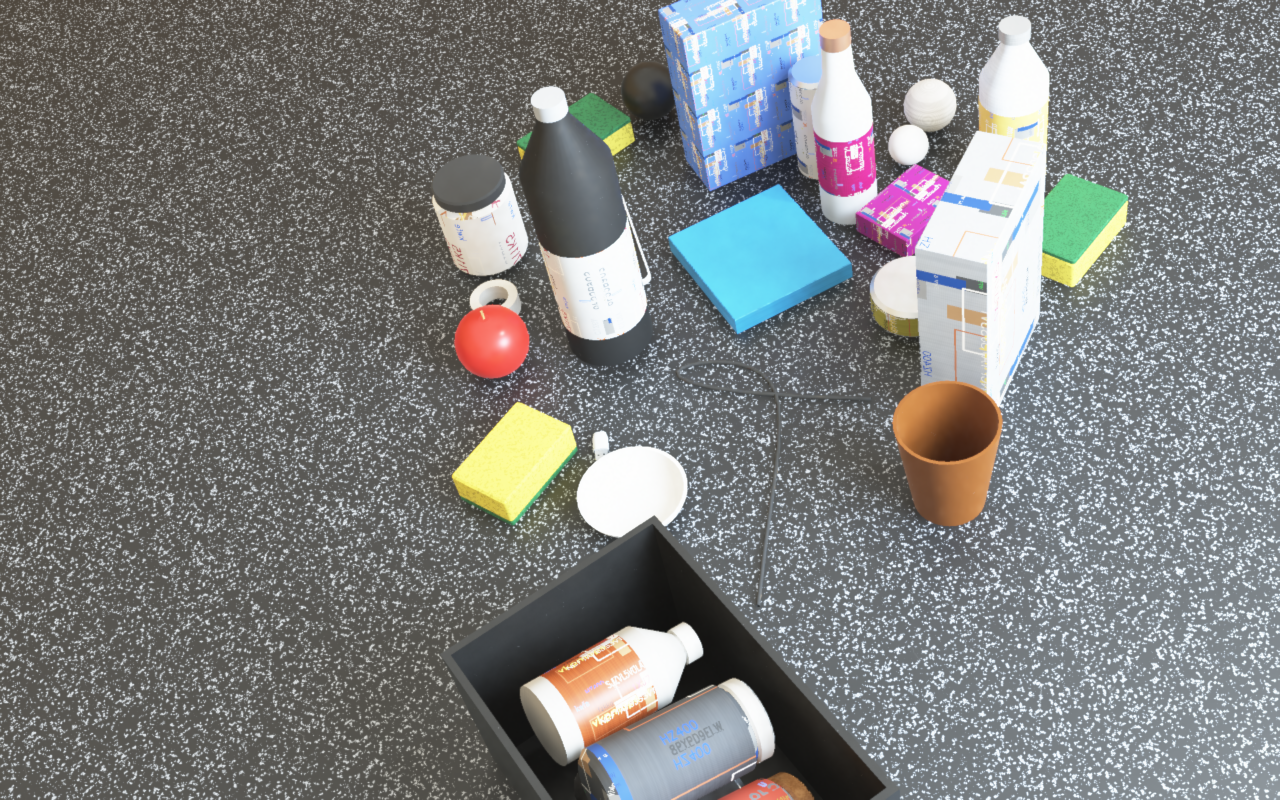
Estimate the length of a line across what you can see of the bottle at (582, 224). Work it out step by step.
Actual size ≈ 8.5 cm
Edges: (537, 236), (625, 214)
Size in the image = sqrt((625 - 537)^2 + (236 - 214)^2) = 91 px
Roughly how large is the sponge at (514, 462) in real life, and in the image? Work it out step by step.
Actual size ≈ 11.1 cm
Edges: (477, 507), (552, 418)
Size in the image = sqrt((552 - 477)^2 + (507 - 418)^2) = 116 px
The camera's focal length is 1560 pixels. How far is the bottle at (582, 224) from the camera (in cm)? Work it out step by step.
Depth = focal length * actual size / size in the image = 1560 * 8.5 / 91 = 145.7 cm
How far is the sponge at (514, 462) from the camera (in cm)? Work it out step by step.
Depth = focal length * actual size / size in the image = 1560 * 11.1 / 116 = 149.3 cm
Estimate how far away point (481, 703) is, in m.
1.158
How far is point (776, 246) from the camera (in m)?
1.624
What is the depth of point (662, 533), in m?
1.230
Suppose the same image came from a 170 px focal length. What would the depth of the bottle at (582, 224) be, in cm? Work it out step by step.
Depth = focal length * actual size / size in the image = 170 * 8.5 / 91 = 15.9 cm
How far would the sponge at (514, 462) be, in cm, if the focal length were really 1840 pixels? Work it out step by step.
Depth = focal length * actual size / size in the image = 1840 * 11.1 / 116 = 176.1 cm
